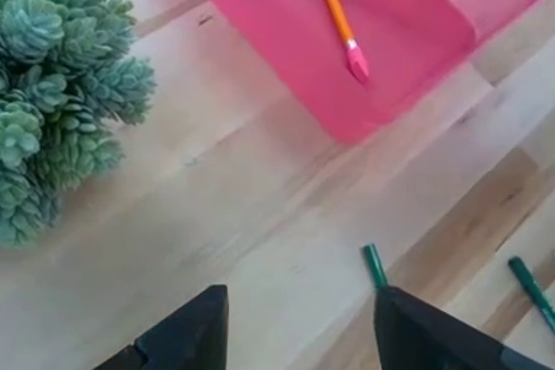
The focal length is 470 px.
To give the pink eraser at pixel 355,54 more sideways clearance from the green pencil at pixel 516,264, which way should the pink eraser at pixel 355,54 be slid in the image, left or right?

Left

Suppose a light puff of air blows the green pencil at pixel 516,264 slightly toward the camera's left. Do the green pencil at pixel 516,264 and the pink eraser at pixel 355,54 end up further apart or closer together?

Closer together

